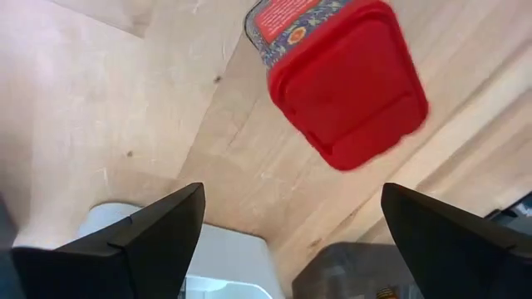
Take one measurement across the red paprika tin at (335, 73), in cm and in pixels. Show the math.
True size: about 4.6 cm
Edges: (272, 98), (405, 46)
Size in the image = sqrt((405 - 272)^2 + (98 - 46)^2) = 143 px
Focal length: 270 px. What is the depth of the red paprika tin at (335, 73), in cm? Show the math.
Distance = focal length * true size / size in the image = 270 * 4.6 / 143 = 8.7 cm
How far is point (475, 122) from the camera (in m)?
0.235
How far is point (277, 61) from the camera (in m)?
0.090
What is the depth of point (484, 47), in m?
0.186
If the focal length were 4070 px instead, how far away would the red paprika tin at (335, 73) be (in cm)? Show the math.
Distance = focal length * true size / size in the image = 4070 * 4.6 / 143 = 130.9 cm
